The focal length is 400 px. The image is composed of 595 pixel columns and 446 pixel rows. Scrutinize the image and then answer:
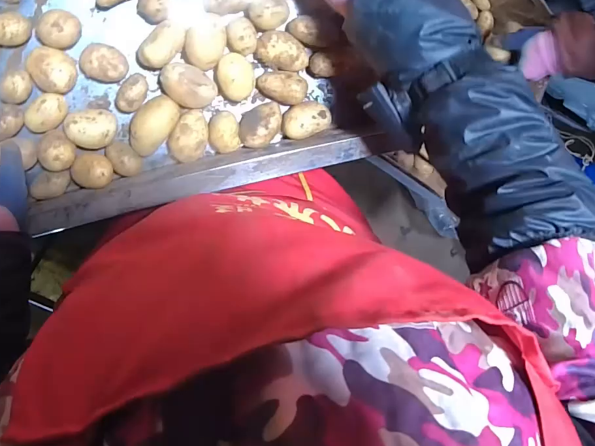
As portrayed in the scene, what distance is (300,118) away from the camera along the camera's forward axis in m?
0.41

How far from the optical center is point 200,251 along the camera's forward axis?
0.663ft

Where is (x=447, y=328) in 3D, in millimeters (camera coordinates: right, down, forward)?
(65, 43, 159)

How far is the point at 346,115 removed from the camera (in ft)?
1.35

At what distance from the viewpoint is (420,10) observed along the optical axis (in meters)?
0.27

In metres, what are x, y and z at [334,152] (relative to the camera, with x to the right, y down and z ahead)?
(0.040, -0.072, 0.414)

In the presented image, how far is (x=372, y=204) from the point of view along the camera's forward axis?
1.29 meters

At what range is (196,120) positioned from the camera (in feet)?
1.27

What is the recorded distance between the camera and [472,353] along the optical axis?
145 millimetres

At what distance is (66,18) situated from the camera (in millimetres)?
298

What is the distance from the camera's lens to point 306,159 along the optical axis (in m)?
0.41

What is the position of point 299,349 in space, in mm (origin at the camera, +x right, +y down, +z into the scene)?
(2, 45, 141)
